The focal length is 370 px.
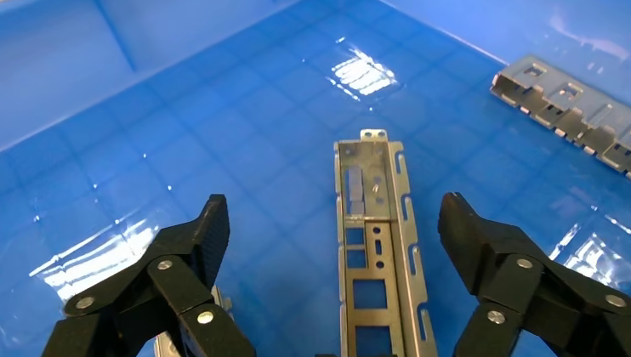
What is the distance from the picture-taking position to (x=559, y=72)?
0.750 feet

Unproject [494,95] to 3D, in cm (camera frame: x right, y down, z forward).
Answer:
(11.6, -5.4, 24.1)

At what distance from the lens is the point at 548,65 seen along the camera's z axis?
0.23 metres

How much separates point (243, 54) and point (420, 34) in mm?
133

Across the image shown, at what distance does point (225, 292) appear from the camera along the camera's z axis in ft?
0.59

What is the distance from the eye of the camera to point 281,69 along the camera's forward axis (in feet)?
0.87

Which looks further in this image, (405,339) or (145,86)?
(145,86)

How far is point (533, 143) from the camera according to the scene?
21.8cm

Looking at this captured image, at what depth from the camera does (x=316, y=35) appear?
286 millimetres

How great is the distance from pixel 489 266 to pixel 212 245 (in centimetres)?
9.6

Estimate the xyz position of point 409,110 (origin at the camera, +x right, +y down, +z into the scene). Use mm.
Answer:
(60, -43, 239)

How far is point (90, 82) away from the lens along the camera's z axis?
246 millimetres

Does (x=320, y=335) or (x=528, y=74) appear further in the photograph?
(x=528, y=74)

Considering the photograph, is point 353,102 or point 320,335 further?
point 353,102

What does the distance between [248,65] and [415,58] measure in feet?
0.39

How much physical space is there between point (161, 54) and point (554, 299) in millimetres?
269

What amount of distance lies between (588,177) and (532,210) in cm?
4.1

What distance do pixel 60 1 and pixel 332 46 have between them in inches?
6.75

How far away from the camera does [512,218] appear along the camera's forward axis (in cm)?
19.3

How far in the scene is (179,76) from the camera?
267 mm

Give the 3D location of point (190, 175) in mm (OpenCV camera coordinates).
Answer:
(-74, -2, 219)
